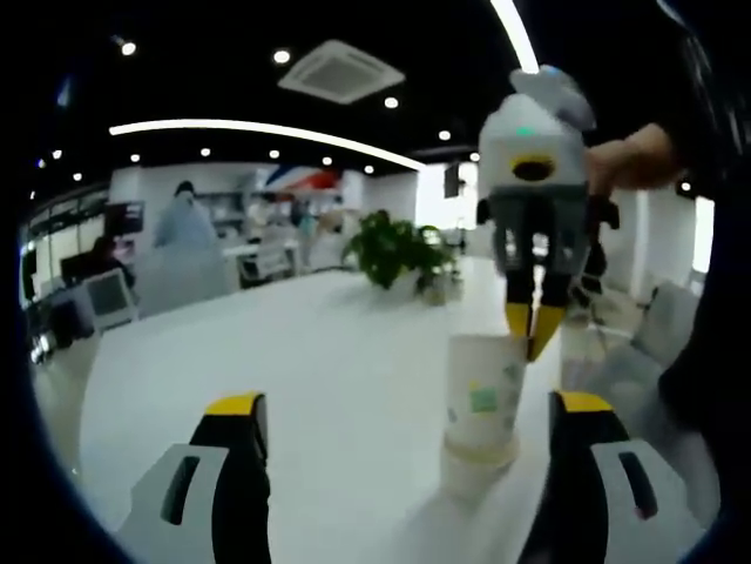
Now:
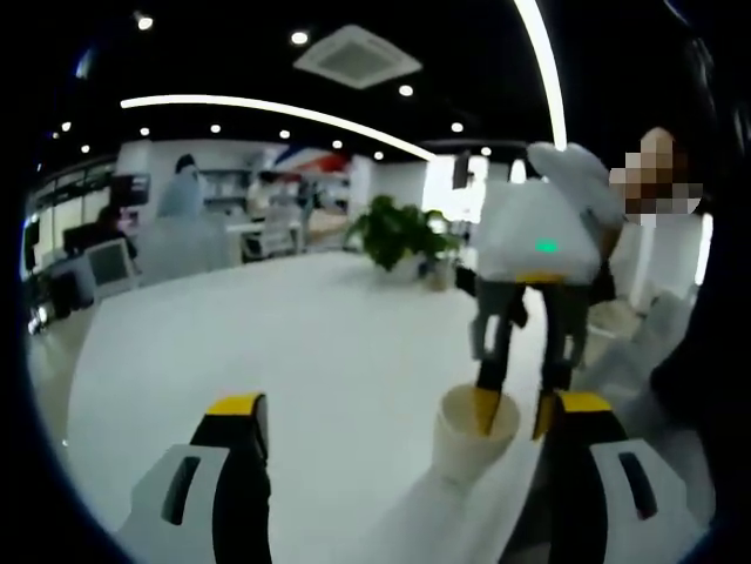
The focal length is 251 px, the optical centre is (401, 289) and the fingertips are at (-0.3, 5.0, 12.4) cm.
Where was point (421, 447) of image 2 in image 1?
[426, 462]
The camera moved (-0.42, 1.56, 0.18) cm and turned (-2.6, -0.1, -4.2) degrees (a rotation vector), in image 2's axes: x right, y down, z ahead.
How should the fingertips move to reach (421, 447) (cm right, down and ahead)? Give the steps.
In image 1: (426, 462)
Lens distortion: too large to triangulate
Depth by eye: about 26.1 cm
Right of the camera: about 2.5 cm
Down from the camera: about 19.1 cm
Offset = (right, down, depth) - fingertips = (2.5, 19.1, 26.1) - (-0.3, 5.0, 12.4) = (2.8, 14.1, 13.7) cm
Between the fingers? no
